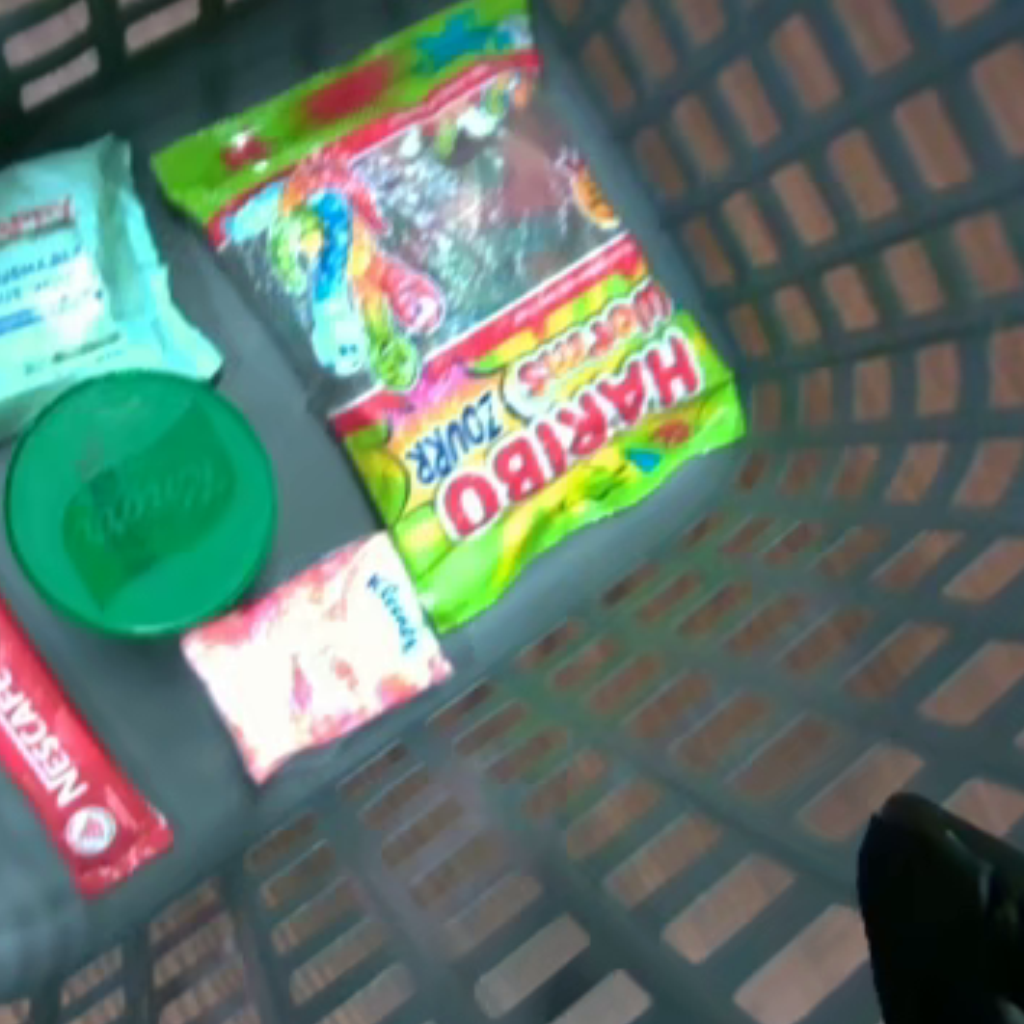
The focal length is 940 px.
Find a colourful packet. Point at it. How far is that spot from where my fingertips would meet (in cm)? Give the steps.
Where the fingertips would meet: at (375, 851), depth ≈ 9.5 cm
Colourful packet: at (391, 189), depth ≈ 30.0 cm
Ahead = object depth - fingertip depth = 30.0 - 9.5 = 20.5 cm
Right of the fingertips ≈ 0.3 cm
Down from the fingertips ≈ -13.9 cm
Distance = sqrt(ahead^2 + right^2 + down^2) = sqrt(20.5^2 + 0.3^2 + (-13.9)^2) = 24.8 cm
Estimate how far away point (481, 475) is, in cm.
30.8
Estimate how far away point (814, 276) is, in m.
0.295
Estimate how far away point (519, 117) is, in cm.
31.1
